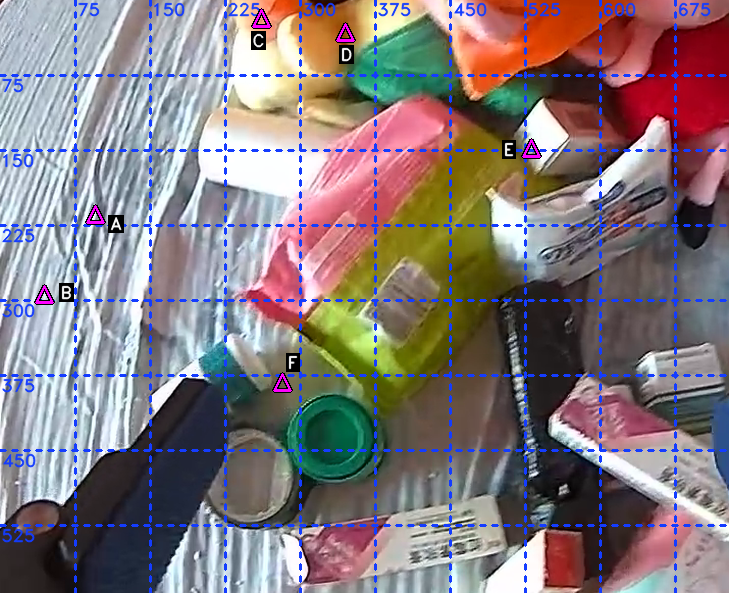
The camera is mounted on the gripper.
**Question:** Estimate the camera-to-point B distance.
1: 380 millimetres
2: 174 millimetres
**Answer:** 1

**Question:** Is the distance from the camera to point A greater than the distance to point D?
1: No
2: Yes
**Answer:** 2

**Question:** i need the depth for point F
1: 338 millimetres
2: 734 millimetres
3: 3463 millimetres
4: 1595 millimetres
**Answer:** 1

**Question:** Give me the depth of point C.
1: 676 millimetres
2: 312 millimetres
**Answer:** 2

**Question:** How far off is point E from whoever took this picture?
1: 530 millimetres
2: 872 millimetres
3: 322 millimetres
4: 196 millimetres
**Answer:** 3

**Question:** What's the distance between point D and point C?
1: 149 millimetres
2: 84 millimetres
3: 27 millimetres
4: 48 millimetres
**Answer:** 4

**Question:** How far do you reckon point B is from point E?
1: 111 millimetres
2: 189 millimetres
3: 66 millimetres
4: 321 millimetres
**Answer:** 4

